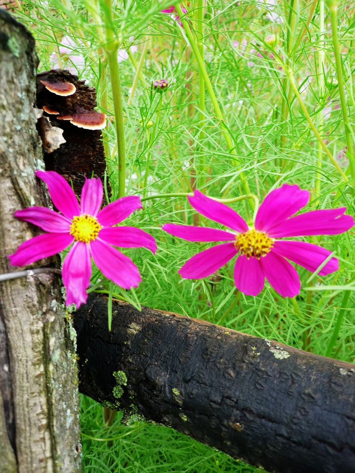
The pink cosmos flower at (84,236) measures 7.1 cm across.
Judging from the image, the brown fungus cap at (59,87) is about 2.0 cm long.
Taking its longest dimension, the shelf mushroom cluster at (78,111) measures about 4.5 cm.
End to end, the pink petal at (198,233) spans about 4.0 cm.
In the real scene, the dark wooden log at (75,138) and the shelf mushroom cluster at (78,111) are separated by 1.6 cm, point to point.
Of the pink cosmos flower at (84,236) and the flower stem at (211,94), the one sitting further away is the flower stem.
